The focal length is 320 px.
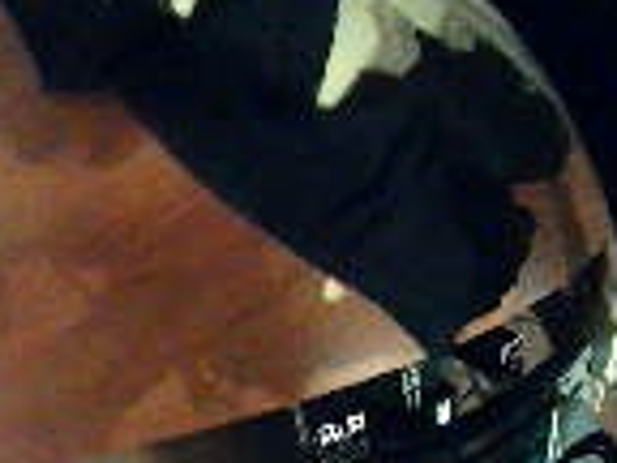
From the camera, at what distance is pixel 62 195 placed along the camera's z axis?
17.4 cm

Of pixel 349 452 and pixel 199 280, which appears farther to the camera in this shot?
pixel 349 452

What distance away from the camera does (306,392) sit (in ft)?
0.67

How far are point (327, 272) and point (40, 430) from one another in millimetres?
229

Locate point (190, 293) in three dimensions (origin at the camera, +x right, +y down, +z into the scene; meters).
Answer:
(-0.067, 0.035, 0.190)

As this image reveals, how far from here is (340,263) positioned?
0.647 feet

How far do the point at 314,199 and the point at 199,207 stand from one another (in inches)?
2.54

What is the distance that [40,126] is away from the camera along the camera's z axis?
6.92 inches

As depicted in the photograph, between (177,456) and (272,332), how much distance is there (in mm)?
959

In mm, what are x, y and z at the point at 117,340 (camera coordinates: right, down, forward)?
(-113, 64, 174)

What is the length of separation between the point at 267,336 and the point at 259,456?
94.6 centimetres

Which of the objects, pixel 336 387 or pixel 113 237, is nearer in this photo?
pixel 113 237

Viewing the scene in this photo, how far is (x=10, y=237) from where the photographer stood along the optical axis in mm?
160

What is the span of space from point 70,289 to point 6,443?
154mm

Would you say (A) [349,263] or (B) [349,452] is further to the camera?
(B) [349,452]

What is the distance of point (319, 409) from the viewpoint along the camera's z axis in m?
0.34

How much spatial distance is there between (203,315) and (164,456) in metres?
0.97

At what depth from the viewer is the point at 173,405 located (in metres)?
0.18

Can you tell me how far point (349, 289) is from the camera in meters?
0.22

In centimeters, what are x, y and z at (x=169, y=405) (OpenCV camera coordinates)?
(-7.9, 10.9, 17.9)

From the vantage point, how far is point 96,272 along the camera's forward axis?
0.573 feet
